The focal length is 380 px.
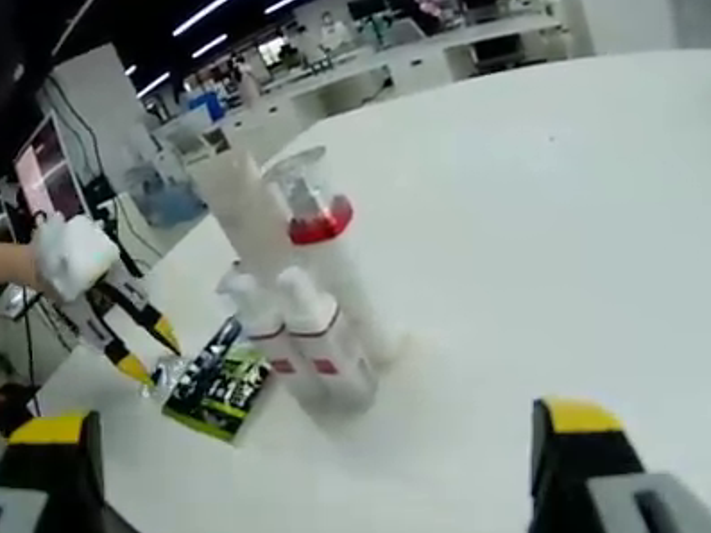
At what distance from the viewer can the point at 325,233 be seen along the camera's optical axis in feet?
0.74

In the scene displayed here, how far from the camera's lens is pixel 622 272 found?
253 mm

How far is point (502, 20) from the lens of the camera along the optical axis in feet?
8.58

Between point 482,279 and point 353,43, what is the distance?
494.5 cm

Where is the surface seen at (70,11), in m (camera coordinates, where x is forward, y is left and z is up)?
(2.289, 2.812, 2.571)

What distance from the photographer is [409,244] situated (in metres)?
0.41

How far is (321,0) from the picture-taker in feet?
14.18

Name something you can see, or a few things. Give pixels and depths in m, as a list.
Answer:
- sachet (215, 380): 0.329 m
- table (608, 210): 0.316 m

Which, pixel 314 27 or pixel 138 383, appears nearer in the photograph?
pixel 138 383

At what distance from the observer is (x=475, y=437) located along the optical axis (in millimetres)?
207

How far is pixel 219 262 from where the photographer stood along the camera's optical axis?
56.3 centimetres

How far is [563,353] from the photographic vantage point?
22.7 centimetres

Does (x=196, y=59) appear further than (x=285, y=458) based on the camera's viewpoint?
Yes

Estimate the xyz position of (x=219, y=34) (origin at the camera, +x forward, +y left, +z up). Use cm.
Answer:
(444.0, 191.0, 337.1)

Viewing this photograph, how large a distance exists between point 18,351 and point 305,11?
5288 millimetres

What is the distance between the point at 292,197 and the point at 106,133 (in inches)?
178.36

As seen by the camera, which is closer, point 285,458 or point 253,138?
point 285,458

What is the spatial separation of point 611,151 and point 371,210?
0.35 metres
